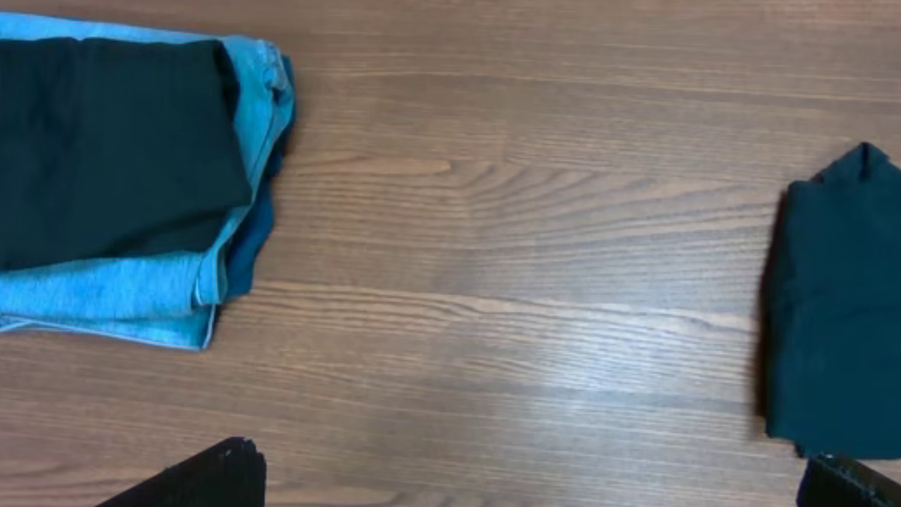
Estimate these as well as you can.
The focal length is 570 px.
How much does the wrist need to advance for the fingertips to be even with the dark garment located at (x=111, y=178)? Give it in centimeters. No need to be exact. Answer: Roughly 31 centimeters ahead of the tips.
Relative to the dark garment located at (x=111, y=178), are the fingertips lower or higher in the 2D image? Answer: In the 2D image, the fingertips appear lower than the dark garment located at (x=111, y=178).
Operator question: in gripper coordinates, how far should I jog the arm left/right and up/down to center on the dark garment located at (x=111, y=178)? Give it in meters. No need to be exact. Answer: It's 0.30 meters to the left and 0.04 meters down.
